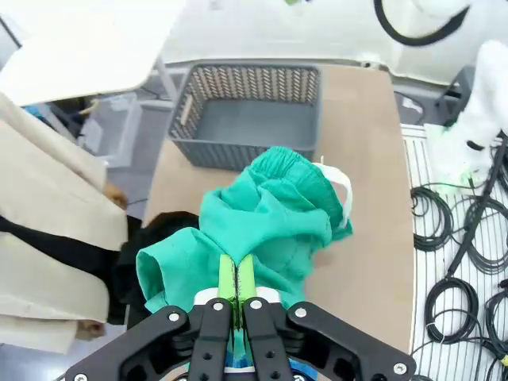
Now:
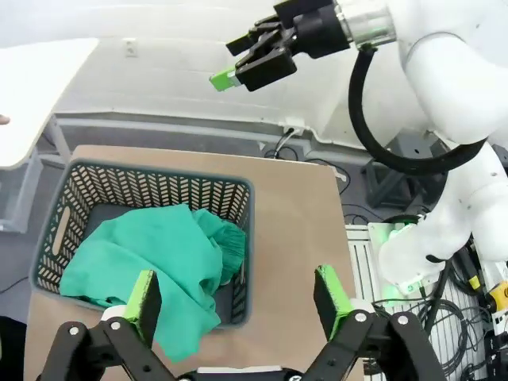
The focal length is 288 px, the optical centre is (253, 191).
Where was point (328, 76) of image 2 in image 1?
[394, 14]
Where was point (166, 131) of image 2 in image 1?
hidden
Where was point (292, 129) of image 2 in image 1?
[368, 64]
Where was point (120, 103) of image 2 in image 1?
[209, 50]
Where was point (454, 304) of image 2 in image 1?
[503, 205]
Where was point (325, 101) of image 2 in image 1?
hidden
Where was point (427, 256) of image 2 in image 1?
[467, 142]
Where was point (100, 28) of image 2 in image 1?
out of view
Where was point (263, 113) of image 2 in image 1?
[340, 51]
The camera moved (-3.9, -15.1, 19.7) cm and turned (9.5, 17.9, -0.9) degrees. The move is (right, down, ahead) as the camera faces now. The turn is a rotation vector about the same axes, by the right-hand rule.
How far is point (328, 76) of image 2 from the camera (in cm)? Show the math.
In image 1: (394, 14)
Lens distortion: too large to triangulate
Depth by eye ≈ 153.4 cm
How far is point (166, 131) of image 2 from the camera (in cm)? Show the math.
In image 1: hidden, so can't triangulate
Depth by eye ≈ 181.8 cm
